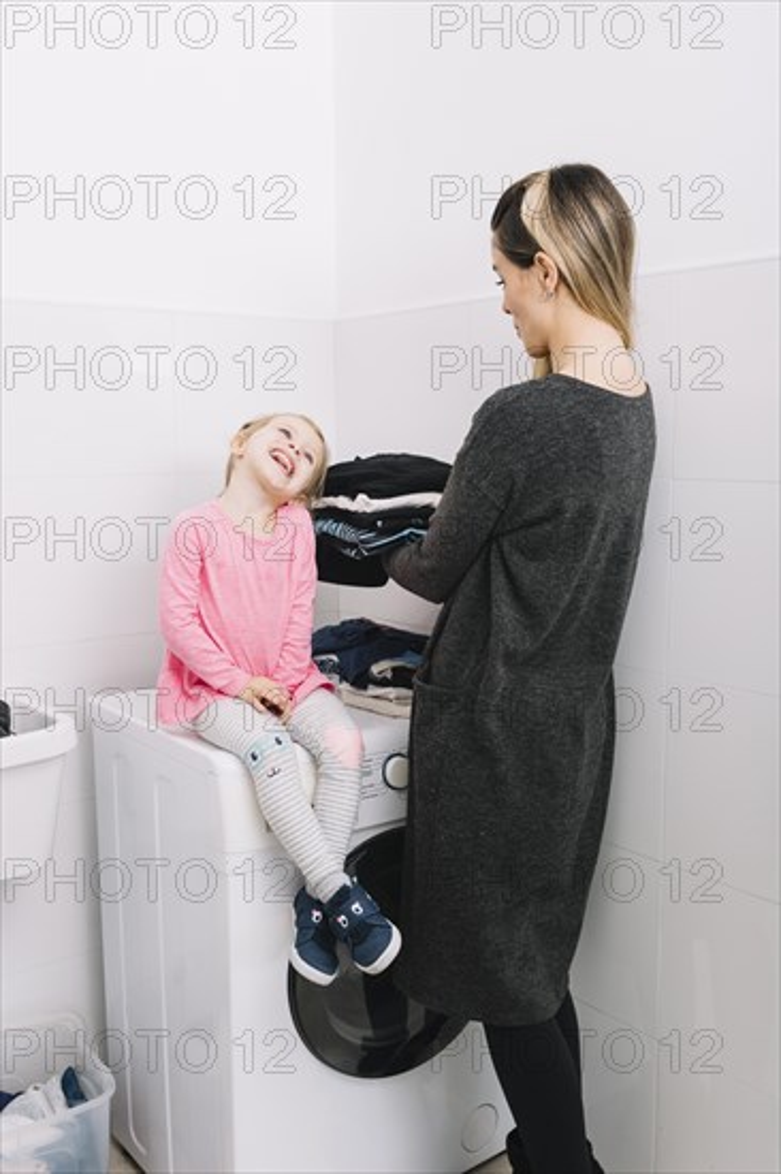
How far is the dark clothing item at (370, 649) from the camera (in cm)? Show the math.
Opposite edges: (312, 639), (418, 668)
True size ≈ 19.1 cm
Apparent size = √((418 - 312)² + (668 - 639)²) = 110 px
Focal length ≈ 1140 px
Depth = focal length · true size / apparent size = 1140 · 19.1 / 110 = 197.9 cm
